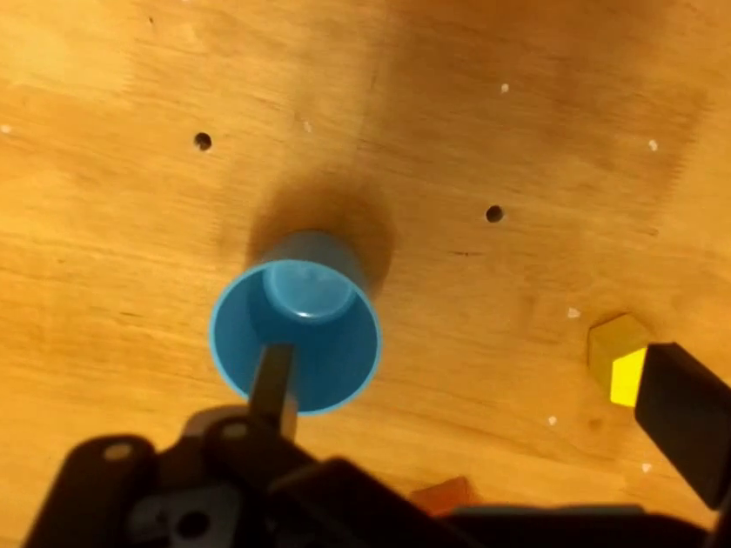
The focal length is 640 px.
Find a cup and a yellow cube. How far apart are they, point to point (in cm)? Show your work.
Cup: at (297, 303), depth ≈ 37.4 cm
Yellow cube: at (621, 336), depth ≈ 36.2 cm
Offset across the image ≈ 18.6 cm
Depth offset = 37.4 - 36.2 = 1.2 cm
Total distance = √(offset across the image² + depth offset²) = √(18.6² + 1.2²) = 18.6 cm
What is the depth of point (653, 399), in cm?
15.5
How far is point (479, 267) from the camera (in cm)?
35.9
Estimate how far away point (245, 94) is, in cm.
33.0
